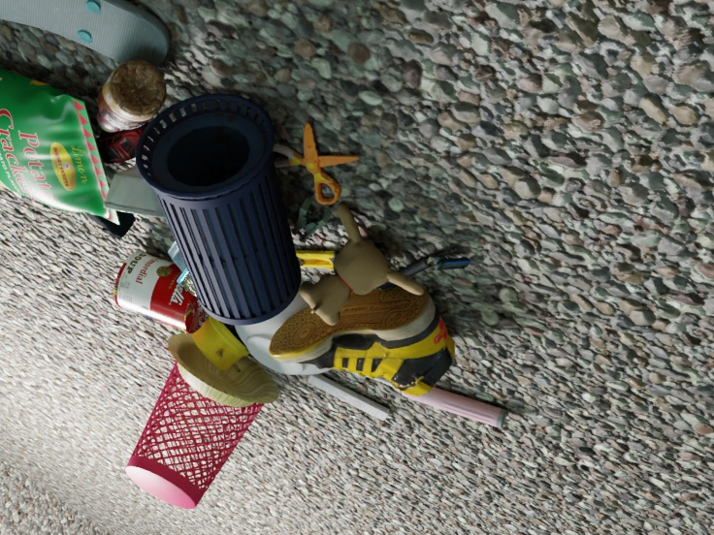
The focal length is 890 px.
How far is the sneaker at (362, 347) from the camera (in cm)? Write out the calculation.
Edges: (287, 318), (453, 361)
Physical span across the view ≈ 21.4 cm
Span in pixels = √((453 - 287)² + (361 - 318)²) = 171 px
Depth = focal length × physical span / span in pixels = 890 × 21.4 / 171 = 111.4 cm
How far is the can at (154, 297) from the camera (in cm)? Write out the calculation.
Edges: (116, 280), (206, 315)
Physical span across the view ≈ 13.8 cm
Span in pixels = √((206 - 116)² + (315 - 280)²) = 97 px
Depth = focal length × physical span / span in pixels = 890 × 13.8 / 97 = 126.6 cm
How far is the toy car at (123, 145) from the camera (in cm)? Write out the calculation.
Edges: (97, 139), (138, 139)
Physical span across the view ≈ 5.0 cm
Span in pixels = 138 - 97 = 41 px
Depth = focal length × physical span / span in pixels = 890 × 5.0 / 41 = 108.5 cm
